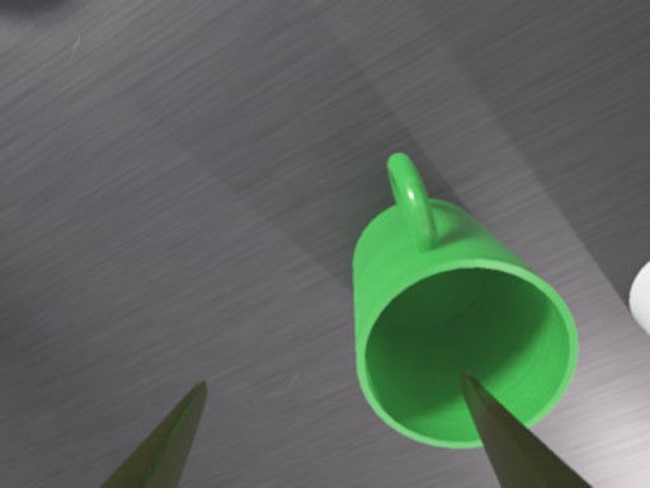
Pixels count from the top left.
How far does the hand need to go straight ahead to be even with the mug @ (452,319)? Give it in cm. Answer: That'd be 13.5 centimeters.
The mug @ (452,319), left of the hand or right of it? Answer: Right, judging by the image.
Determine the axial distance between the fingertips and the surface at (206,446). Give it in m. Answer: Something like 0.152 meters.
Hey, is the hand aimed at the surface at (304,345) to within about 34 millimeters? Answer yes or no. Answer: No.
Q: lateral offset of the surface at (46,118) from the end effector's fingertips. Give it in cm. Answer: It's 16.7 centimeters left.
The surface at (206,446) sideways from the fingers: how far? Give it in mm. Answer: 92 millimeters left.
